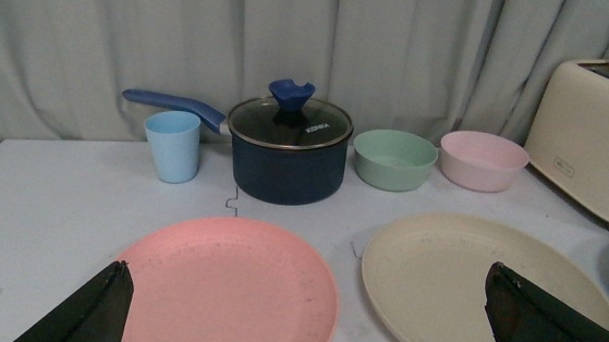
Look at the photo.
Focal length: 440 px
Q: need to line up on the pink plate at column 232, row 319, how much each way
A: Left by 3.4 centimetres and down by 25.4 centimetres
Q: need to line up on the beige plate at column 426, row 265, how much each way
A: Right by 17.4 centimetres and down by 25.5 centimetres
Q: In the direction the gripper is pointing, how far off is the beige plate at column 426, row 265?
A: 28.4 centimetres
